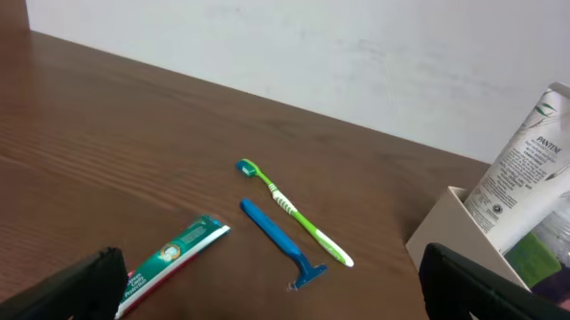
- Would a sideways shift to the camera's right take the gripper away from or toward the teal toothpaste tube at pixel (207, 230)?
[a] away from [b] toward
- a
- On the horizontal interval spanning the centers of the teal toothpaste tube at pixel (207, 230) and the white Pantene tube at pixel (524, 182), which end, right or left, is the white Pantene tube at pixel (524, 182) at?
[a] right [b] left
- a
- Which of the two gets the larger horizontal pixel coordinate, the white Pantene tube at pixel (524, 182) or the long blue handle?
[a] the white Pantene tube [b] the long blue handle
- a
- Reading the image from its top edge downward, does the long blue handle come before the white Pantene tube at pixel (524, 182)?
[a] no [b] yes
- a
